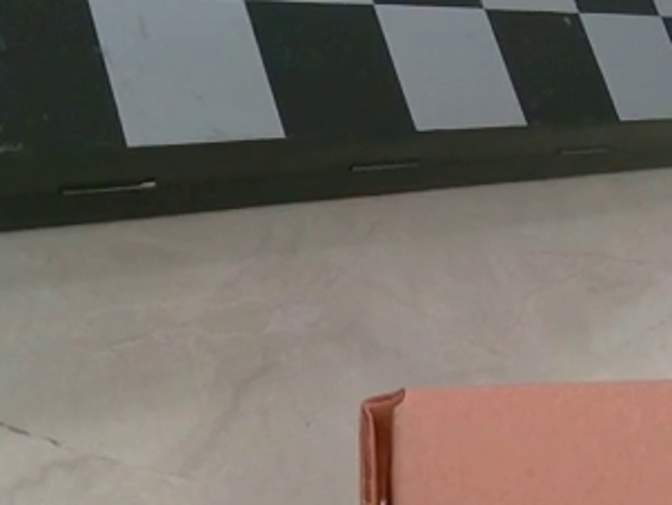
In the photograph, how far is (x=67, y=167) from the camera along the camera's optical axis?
0.203m

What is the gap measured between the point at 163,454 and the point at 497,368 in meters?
0.109

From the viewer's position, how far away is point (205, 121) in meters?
0.215

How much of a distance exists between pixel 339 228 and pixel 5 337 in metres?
0.101

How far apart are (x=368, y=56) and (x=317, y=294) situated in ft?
0.222

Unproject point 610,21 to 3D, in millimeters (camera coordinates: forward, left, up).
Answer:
(298, -93, 77)

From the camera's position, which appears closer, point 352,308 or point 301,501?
point 301,501

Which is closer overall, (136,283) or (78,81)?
(78,81)

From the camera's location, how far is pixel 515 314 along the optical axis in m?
0.283

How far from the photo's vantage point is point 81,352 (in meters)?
0.221

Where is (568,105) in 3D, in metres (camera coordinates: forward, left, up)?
(0.273, -0.072, 0.045)

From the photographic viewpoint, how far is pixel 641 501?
6.3 cm

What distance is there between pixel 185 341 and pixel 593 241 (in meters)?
0.156

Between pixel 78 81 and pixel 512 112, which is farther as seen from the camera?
pixel 512 112

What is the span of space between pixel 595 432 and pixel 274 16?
0.189 meters

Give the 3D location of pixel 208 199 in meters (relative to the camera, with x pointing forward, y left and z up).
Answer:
(0.242, 0.034, 0.014)

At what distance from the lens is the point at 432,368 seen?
262mm

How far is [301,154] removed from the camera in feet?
0.759

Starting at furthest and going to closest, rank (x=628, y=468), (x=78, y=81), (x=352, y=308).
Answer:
1. (x=352, y=308)
2. (x=78, y=81)
3. (x=628, y=468)

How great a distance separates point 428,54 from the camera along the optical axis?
255 mm

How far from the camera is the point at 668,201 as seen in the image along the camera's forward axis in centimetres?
33.7

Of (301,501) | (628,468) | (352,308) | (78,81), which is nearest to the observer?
(628,468)
